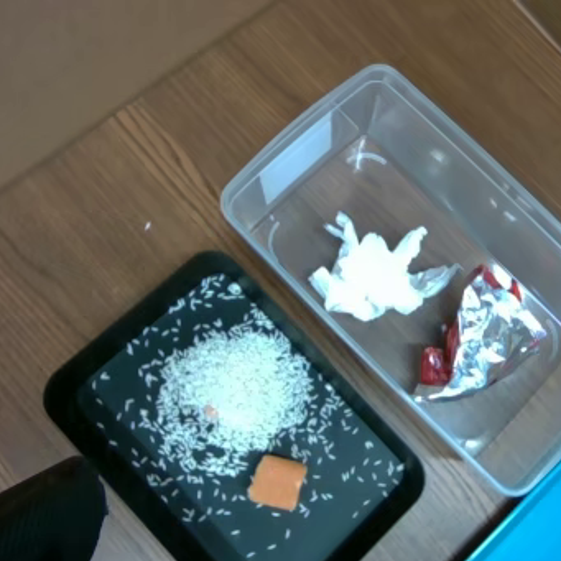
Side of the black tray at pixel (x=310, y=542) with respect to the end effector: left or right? left
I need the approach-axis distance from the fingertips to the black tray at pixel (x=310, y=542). 0.24 metres
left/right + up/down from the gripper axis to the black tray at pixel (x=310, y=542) left by 0.04 metres, down by 0.31 metres
